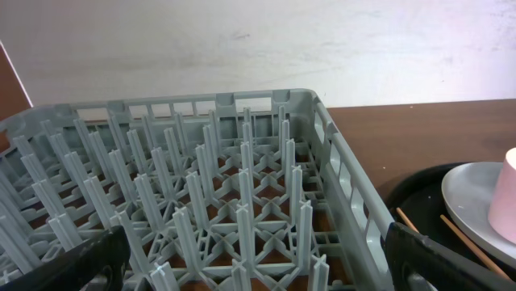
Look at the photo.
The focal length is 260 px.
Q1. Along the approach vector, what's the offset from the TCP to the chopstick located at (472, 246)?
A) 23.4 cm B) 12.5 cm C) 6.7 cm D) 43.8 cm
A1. B)

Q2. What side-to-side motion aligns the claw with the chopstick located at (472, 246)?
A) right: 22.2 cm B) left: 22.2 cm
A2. A)

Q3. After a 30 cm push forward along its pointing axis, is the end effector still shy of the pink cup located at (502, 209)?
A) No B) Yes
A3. A)

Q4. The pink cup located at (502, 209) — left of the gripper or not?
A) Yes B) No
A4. B)

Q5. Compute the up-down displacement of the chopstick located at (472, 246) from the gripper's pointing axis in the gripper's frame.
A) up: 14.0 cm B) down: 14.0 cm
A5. B)

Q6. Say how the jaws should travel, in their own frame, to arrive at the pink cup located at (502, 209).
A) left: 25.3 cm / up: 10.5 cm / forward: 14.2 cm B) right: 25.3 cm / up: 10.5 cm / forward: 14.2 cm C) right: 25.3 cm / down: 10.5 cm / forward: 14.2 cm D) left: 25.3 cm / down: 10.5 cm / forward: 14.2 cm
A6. C)

